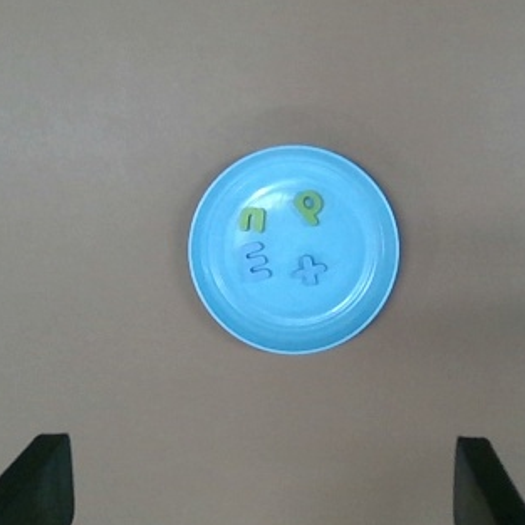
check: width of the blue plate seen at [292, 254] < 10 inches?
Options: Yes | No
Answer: Yes
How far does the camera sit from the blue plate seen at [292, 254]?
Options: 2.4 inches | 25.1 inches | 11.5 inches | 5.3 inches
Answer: 25.1 inches
